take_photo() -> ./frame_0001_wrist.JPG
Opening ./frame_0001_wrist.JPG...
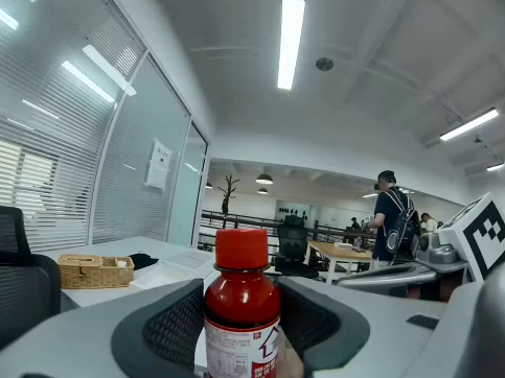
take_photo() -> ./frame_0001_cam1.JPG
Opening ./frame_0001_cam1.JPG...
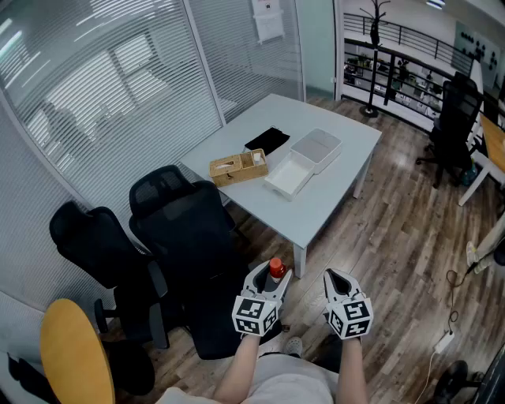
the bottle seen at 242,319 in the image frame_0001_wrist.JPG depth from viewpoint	7.0 centimetres
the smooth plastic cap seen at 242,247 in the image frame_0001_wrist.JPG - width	2.8 centimetres
